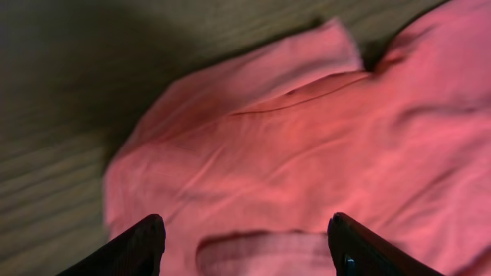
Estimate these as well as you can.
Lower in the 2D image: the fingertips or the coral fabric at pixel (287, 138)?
the fingertips

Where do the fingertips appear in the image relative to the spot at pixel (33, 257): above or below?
above

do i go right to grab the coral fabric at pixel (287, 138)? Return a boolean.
true

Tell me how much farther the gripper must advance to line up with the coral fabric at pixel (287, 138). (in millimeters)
110 mm

